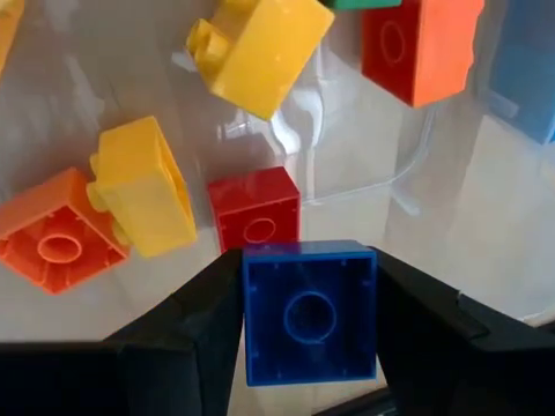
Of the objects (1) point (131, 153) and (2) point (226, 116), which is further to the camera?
(2) point (226, 116)

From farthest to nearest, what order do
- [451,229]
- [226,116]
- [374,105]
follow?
1. [451,229]
2. [374,105]
3. [226,116]

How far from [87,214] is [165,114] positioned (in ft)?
0.144

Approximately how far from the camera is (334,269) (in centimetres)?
9.2

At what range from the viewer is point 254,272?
0.297 feet

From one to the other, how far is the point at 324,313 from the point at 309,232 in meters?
0.105

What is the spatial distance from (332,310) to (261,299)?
1.7 centimetres

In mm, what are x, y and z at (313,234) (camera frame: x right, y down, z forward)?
(19, 14, 197)

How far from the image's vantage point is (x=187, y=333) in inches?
2.36

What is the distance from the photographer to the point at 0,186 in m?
0.127

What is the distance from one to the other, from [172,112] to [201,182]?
0.033 m

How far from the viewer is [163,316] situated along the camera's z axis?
0.215ft

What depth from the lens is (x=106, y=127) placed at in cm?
12.7

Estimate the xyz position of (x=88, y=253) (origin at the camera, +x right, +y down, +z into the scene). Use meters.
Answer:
(-0.065, 0.016, 0.126)

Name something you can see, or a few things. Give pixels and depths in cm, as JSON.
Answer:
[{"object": "small square blue block", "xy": [310, 312], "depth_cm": 9.3}]

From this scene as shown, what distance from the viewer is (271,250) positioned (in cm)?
9.7

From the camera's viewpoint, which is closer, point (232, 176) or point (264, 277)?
point (264, 277)

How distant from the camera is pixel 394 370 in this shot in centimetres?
8.5
